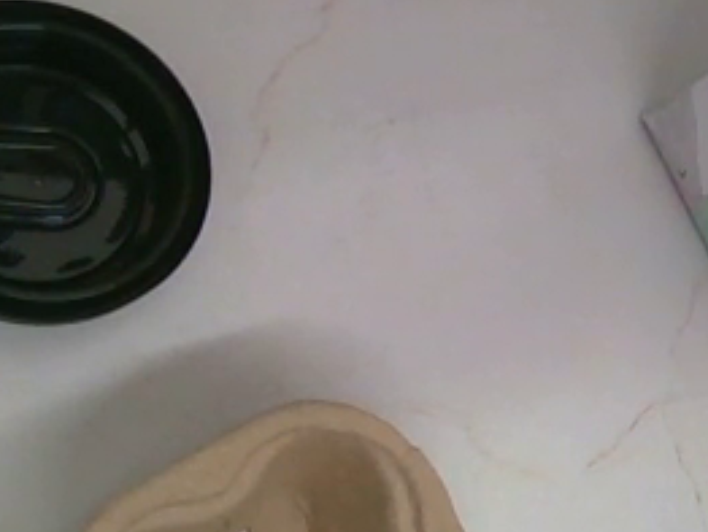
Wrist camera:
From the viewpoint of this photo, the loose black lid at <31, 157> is 30.5 cm away.
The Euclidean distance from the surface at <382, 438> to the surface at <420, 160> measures 11.2 cm.
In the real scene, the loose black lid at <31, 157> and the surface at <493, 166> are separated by 14.8 cm, point to point.
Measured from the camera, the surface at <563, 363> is 35.2 cm away.
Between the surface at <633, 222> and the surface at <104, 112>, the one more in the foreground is the surface at <104, 112>.
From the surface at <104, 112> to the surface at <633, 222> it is 18.4 cm.
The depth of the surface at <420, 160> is 35.4 cm.
